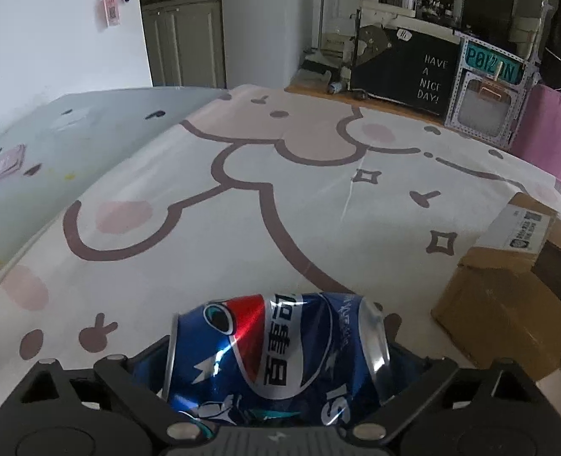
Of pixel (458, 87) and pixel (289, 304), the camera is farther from pixel (458, 87).
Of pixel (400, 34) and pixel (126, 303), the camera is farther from pixel (400, 34).
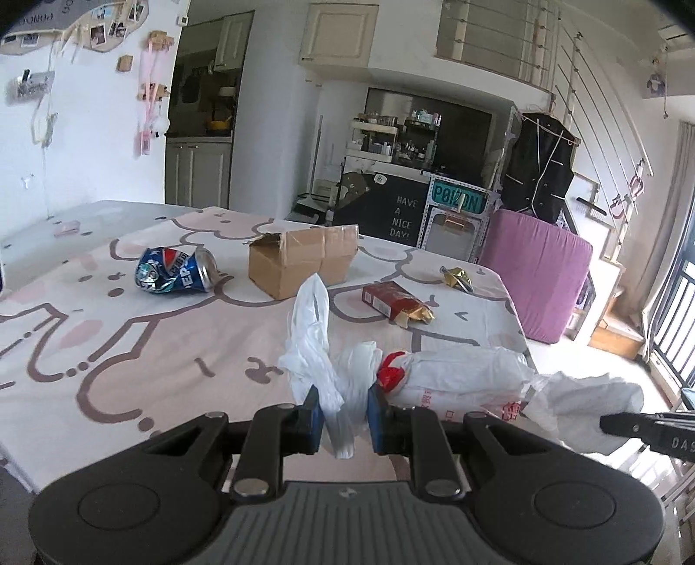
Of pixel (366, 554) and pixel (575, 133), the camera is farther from pixel (575, 133).
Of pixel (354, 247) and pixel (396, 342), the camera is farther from pixel (354, 247).
